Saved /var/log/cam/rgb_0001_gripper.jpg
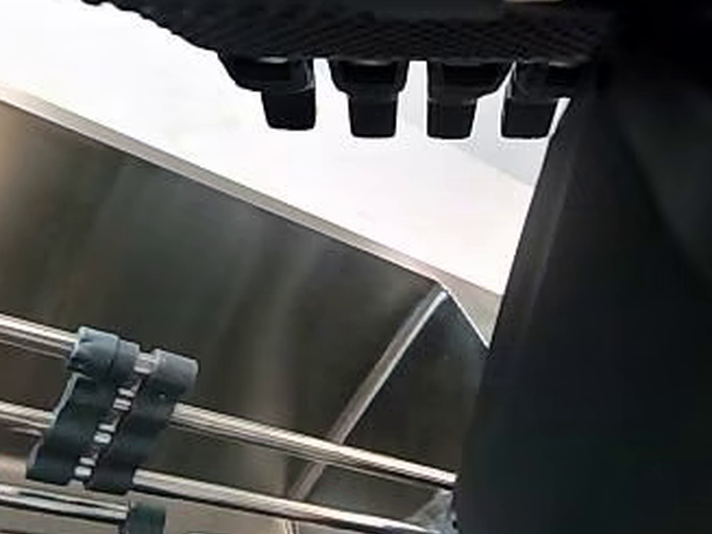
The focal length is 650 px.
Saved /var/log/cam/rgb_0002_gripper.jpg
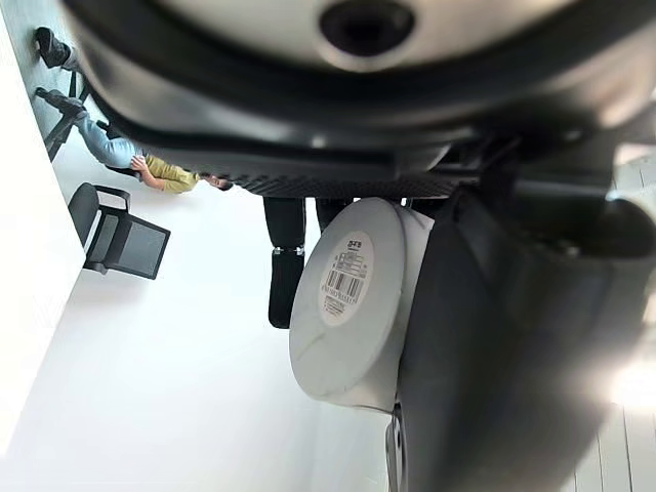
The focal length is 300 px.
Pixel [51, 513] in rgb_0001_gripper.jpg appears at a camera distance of 19.5 centimeters.
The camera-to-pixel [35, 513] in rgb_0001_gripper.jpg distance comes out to 19.4 centimeters.
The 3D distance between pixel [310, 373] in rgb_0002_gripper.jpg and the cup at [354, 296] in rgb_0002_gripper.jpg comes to 2.6 centimeters.
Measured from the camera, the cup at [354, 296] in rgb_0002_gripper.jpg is 8.1 centimeters away.
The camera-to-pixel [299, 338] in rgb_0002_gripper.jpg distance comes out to 9.8 centimeters.
